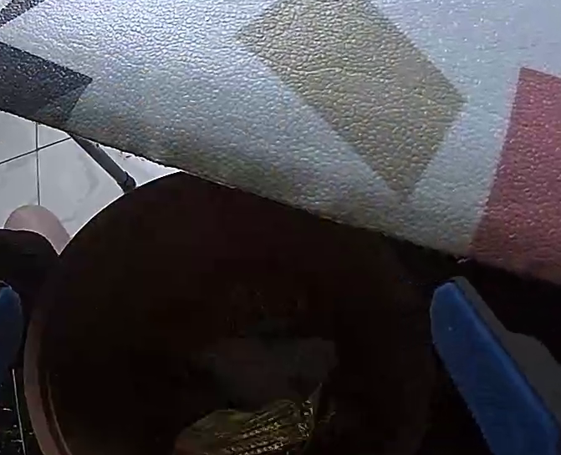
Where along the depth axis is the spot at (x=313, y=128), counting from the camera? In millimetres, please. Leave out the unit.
168

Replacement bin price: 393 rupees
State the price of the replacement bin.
The replacement bin costs 393 rupees.

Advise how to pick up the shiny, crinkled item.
Pinch it gently from above.

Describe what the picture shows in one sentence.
A gripper with blue fingers is held over a dark round container with a shiny gold wrapper inside, next to a pale textured surface with coloured shapes on it.

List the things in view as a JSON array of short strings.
["patterned sheet", "dark round bin", "shiny gold wrapper", "blue gripper fingers", "tiled floor", "metal leg"]

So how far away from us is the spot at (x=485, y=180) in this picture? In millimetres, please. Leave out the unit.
153

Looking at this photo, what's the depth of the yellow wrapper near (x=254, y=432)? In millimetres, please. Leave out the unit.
405

